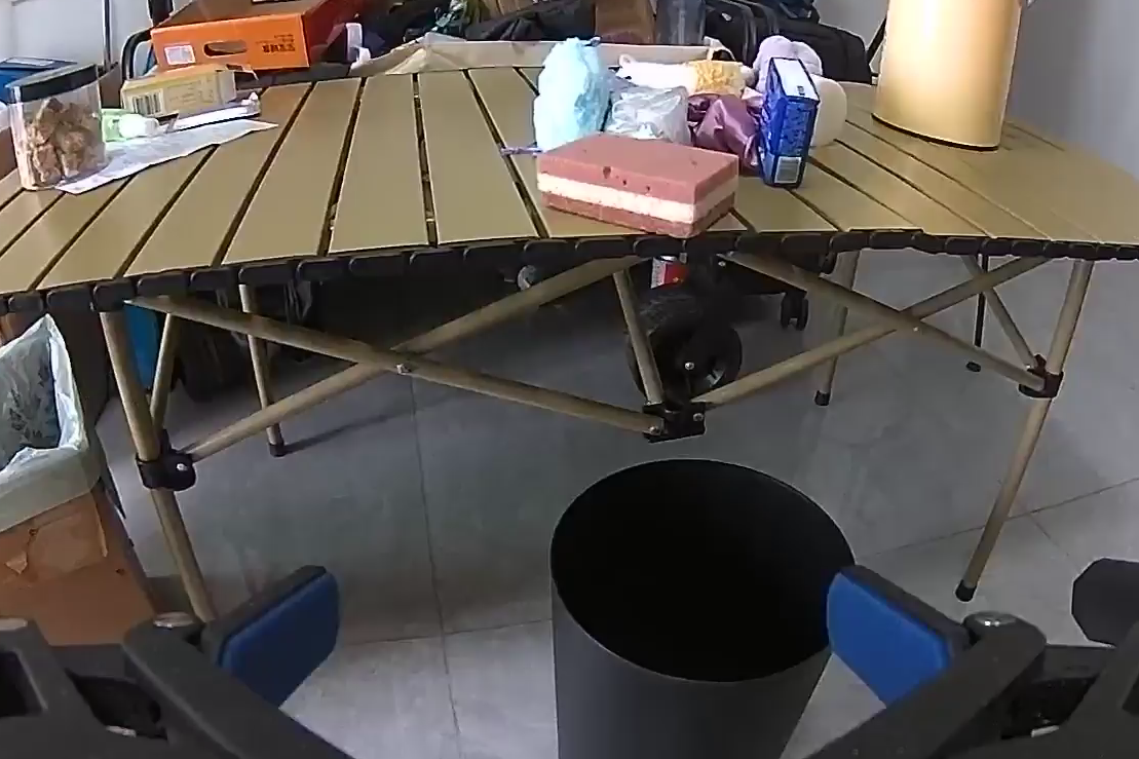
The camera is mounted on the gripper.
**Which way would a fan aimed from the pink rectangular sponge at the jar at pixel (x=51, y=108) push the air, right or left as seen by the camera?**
left

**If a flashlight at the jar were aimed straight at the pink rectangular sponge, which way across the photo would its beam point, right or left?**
right

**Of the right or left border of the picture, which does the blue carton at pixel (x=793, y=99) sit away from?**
left

